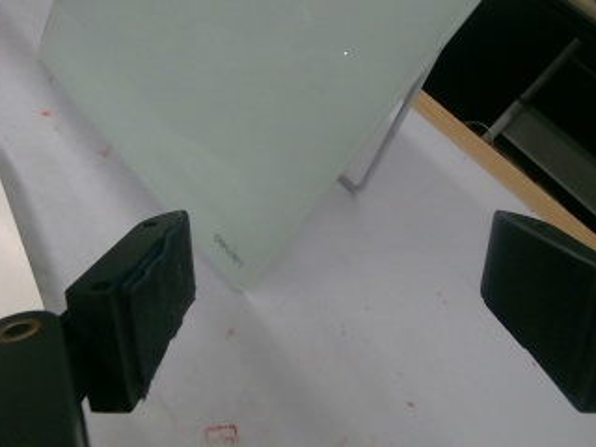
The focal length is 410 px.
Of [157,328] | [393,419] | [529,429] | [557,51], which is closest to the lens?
[157,328]

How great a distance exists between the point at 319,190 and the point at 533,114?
1377 mm

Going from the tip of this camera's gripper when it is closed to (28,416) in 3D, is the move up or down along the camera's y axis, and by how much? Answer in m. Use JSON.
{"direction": "down", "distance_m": 0.016}

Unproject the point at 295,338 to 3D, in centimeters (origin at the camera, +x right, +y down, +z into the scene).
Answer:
(-0.1, 5.9, 21.0)

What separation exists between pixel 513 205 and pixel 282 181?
0.269m

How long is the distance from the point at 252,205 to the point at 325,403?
0.335 ft

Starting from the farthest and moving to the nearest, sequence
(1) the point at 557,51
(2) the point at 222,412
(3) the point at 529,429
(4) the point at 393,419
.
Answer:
(1) the point at 557,51 > (3) the point at 529,429 > (4) the point at 393,419 > (2) the point at 222,412

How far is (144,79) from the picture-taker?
0.731 feet

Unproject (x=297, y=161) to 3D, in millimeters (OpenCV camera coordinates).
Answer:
(0, -28, 185)

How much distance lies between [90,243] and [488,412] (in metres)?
0.232

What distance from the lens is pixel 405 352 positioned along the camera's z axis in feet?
0.747

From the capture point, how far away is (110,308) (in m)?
0.065

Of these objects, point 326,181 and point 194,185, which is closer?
point 326,181

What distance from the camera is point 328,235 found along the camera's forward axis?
0.263 m

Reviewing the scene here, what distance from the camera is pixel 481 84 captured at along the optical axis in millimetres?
1352

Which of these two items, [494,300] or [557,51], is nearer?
[494,300]

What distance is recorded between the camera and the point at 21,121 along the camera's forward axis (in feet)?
0.769

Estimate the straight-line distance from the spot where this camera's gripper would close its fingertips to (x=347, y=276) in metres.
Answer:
0.139

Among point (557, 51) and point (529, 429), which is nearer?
point (529, 429)

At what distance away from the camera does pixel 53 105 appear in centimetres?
25.0

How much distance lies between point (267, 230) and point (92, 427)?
108mm

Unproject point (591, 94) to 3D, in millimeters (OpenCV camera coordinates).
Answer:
(854, -377, 1150)

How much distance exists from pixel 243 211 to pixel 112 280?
0.137 metres

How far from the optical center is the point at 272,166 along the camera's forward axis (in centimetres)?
19.2

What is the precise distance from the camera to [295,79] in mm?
180

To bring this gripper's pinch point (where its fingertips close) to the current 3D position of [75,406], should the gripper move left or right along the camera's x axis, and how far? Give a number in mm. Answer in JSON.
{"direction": "left", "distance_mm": 39}

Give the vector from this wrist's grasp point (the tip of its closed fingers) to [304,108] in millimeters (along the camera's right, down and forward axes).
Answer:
(-8, -57, 67)
